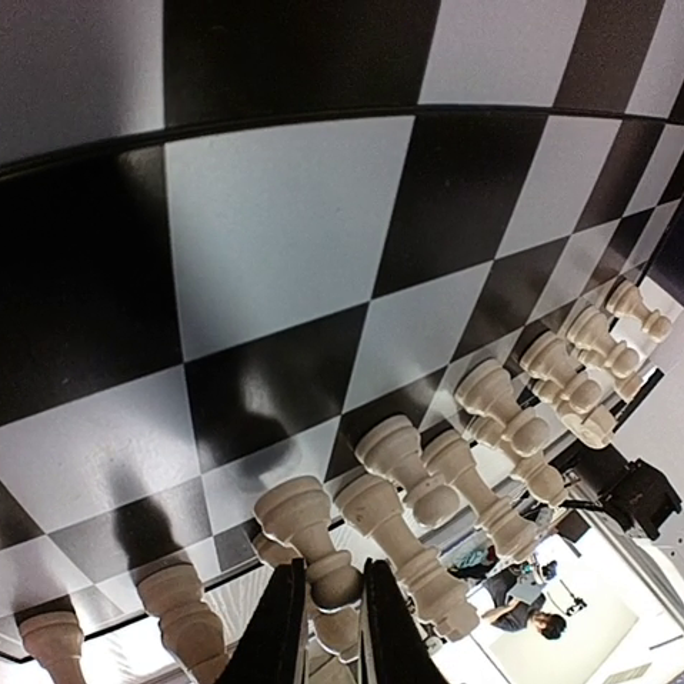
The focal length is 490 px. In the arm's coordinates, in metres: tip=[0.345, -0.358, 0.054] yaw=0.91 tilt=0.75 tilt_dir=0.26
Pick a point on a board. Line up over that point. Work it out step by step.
Board: pixel (274, 243)
Spot straight below the gripper: (323, 578)
Gap right in the picture ≈ 0.011 m (as if seen from straight overhead; perspective puts the point's pixel left of the landing spot)
Gap up in the picture ≈ 0.068 m
Picture right, in the arm's axes = (cos(yaw), sin(yaw)) = (cos(0.91), sin(0.91)) = (0.614, 0.790)
Picture up, in the arm's axes = (-sin(yaw), cos(yaw)) = (-0.790, 0.614)
Move = gap right × picture right + gap up × picture up = 0.011 × (0.614, 0.790) + 0.068 × (-0.790, 0.614) = (-0.047, 0.050) m
New position = tip + move = (0.345, -0.358) + (-0.047, 0.050) = (0.298, -0.308) m
Distance to move = √((-0.047)² + 0.050²) = 0.069 m
Lined up before moving (within 0.02 m)? 0.069 ≥ 0.02, so no
